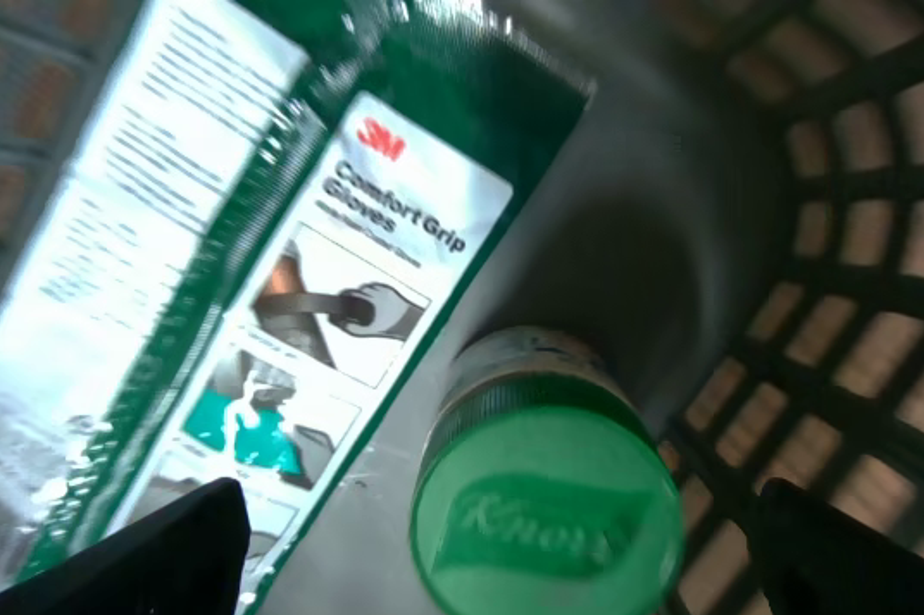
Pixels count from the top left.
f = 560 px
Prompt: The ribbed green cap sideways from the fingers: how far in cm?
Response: Right: 1.1cm.

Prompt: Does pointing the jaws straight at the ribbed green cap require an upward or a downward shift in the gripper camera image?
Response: Down.

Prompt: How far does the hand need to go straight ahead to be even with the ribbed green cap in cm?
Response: 1.4cm.

